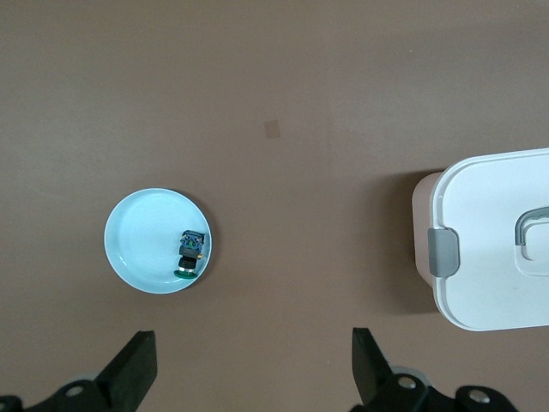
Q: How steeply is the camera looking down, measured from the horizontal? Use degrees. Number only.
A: 84
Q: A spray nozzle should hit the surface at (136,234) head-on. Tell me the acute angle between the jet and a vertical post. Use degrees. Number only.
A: 0
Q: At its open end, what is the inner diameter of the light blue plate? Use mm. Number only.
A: 174
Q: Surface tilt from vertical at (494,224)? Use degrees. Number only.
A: 90
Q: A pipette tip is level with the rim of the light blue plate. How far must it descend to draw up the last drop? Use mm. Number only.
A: 14
